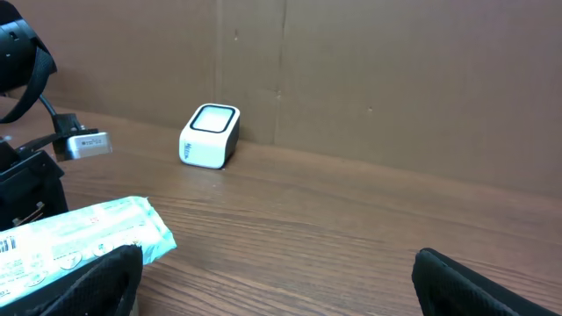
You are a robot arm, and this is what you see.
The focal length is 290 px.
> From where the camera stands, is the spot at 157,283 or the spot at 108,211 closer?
In the depth comparison of the spot at 157,283 and the spot at 108,211, the closer one is the spot at 108,211.
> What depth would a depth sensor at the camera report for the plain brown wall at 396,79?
Measured from the camera, the plain brown wall at 396,79 is 53.6 centimetres away.
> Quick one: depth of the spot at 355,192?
The spot at 355,192 has a depth from the camera of 49.6 centimetres.
